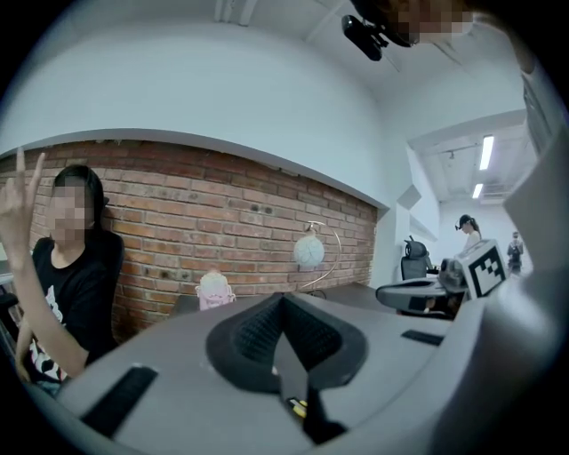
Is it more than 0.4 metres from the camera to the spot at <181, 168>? Yes.
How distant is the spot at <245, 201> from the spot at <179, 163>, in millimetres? 355 millimetres.
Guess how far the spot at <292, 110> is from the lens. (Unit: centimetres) 57.2 centimetres.
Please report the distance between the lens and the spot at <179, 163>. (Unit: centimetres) 47.4 centimetres.
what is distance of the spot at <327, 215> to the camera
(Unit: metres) 0.838 metres.
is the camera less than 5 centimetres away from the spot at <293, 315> No.
